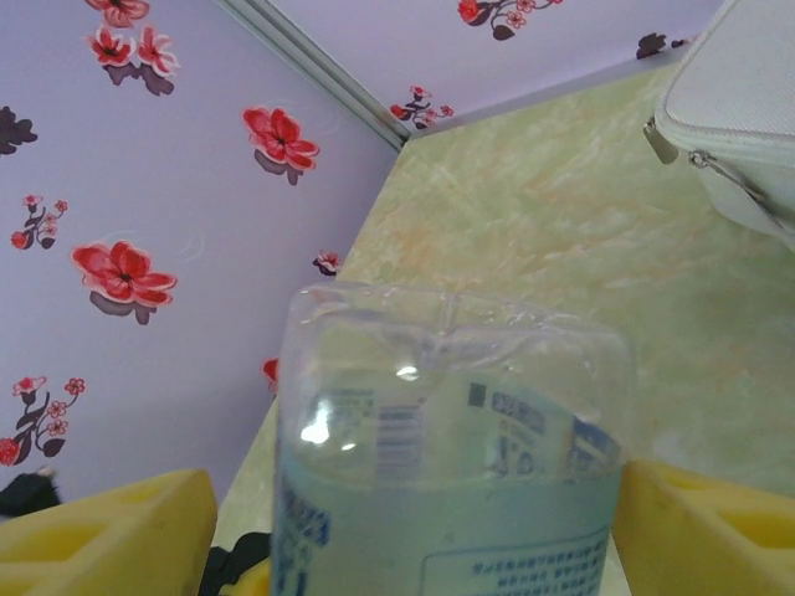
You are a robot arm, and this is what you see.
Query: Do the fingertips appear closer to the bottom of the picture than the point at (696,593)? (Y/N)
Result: N.
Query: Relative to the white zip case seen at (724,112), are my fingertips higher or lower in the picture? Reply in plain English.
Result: In the picture, the fingertips appear lower than the white zip case seen at (724,112).
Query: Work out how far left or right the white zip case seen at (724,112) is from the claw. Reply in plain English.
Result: The left-right offset of the white zip case seen at (724,112) with respect to the end effector is 15.2cm to the right.
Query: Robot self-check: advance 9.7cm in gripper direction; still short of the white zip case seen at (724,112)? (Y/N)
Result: Y.
